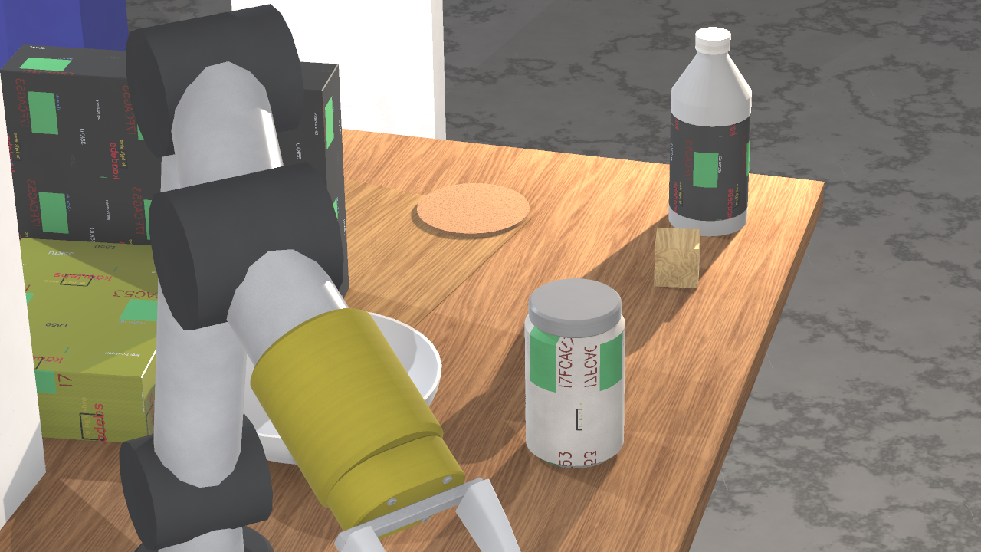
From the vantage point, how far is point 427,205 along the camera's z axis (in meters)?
2.255

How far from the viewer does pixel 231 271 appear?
130.0 cm

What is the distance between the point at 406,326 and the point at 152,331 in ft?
0.646

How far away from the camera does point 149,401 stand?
1.908 m

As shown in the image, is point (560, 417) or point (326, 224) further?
point (560, 417)

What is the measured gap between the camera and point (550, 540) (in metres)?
1.791

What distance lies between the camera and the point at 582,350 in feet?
5.971

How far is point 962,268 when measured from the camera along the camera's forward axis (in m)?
3.774

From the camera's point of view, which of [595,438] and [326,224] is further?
[595,438]

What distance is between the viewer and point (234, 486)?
5.452 feet

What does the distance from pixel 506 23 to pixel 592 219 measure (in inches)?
96.60

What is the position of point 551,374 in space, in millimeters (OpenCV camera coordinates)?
(44, 72, 1835)

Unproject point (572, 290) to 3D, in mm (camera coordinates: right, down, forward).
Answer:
(60, 10, 1854)

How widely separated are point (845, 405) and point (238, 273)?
222.1 centimetres

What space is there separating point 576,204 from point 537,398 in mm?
442

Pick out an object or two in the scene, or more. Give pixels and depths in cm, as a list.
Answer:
- coaster [473,210]: 224.6 cm
- bottle [710,140]: 216.2 cm

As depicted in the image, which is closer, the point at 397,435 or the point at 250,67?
the point at 397,435

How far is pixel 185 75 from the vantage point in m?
1.412
